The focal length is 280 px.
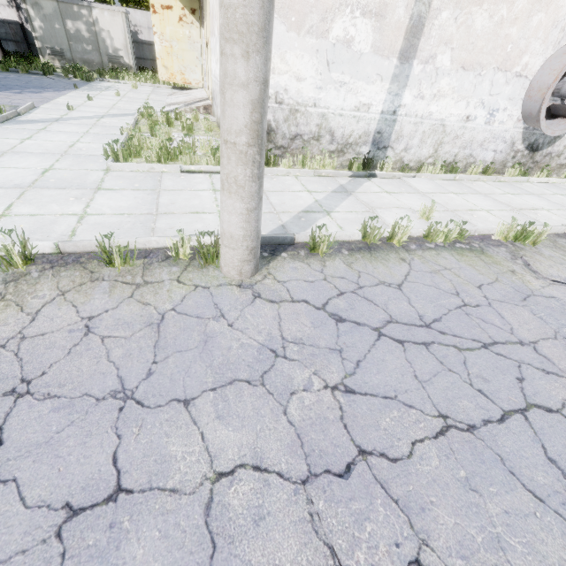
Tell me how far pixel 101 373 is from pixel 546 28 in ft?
38.2

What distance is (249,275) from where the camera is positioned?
11.5ft

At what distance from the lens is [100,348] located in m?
2.48

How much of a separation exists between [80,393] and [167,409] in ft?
2.26

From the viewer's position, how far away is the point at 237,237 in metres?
3.11

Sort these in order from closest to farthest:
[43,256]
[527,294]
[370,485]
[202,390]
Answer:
[370,485] < [202,390] < [43,256] < [527,294]

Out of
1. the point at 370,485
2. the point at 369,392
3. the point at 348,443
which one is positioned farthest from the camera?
the point at 369,392

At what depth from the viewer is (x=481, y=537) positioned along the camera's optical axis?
1.76 metres

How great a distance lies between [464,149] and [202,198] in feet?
26.6

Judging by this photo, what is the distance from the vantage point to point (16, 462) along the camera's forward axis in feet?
5.82

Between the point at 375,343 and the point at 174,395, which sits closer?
the point at 174,395

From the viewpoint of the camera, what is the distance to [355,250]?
4.36m

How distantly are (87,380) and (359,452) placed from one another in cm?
217

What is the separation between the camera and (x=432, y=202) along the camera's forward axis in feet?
17.4

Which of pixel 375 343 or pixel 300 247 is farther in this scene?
pixel 300 247

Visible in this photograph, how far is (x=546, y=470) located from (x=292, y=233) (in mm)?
3532

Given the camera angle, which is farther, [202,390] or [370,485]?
[202,390]

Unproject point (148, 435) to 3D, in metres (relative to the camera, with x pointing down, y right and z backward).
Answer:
(1.07, -0.95, -1.99)

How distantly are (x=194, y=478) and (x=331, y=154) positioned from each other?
7574 mm

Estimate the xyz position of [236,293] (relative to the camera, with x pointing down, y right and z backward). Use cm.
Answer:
(12, -54, -327)

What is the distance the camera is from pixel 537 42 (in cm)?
716

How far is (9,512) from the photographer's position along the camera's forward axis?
1.59 metres

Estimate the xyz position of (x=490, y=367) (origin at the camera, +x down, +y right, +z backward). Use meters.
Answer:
(0.85, 2.08, -2.84)
